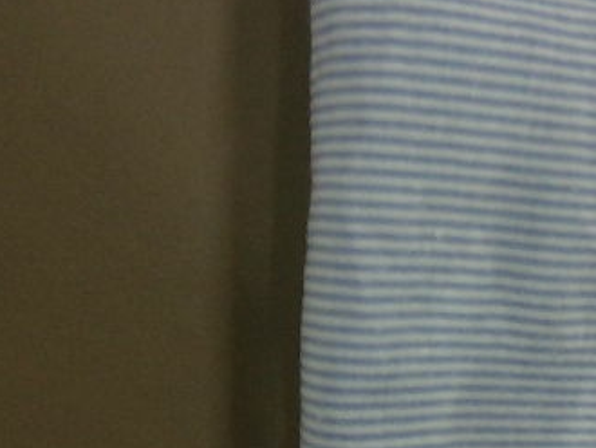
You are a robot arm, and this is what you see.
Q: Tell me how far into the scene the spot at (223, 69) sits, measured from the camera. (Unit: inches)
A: 6.1
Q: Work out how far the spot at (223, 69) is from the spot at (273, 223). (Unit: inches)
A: 1.1
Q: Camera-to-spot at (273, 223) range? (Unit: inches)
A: 6.1
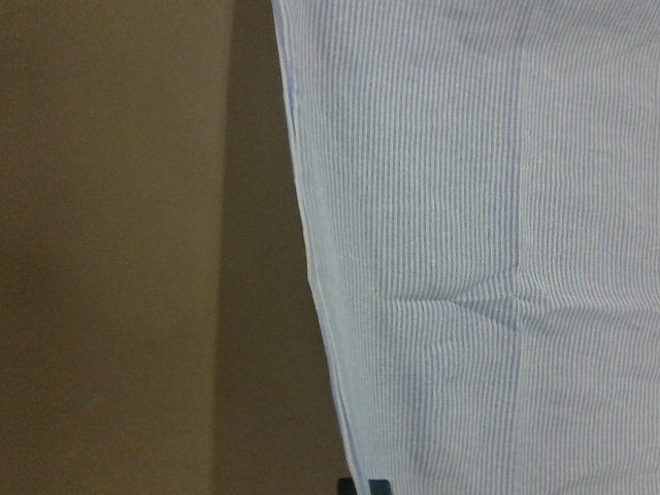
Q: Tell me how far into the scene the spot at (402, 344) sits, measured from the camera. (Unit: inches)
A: 8.3
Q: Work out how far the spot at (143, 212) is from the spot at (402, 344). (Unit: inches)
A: 4.8
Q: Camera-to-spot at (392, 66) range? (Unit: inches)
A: 8.3
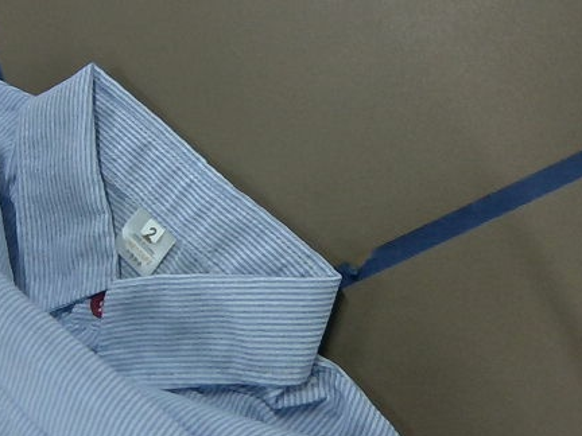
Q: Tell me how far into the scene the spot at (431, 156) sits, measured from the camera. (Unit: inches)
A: 10.4
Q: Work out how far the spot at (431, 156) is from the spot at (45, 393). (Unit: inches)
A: 7.5
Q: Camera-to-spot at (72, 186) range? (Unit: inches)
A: 11.8
